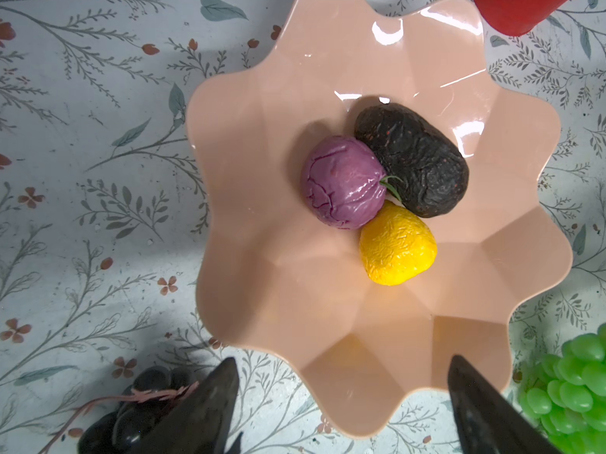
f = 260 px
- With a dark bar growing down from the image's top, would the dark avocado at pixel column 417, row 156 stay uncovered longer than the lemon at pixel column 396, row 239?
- No.
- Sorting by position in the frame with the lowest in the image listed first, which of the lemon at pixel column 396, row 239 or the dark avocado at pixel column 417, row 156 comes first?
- The lemon.
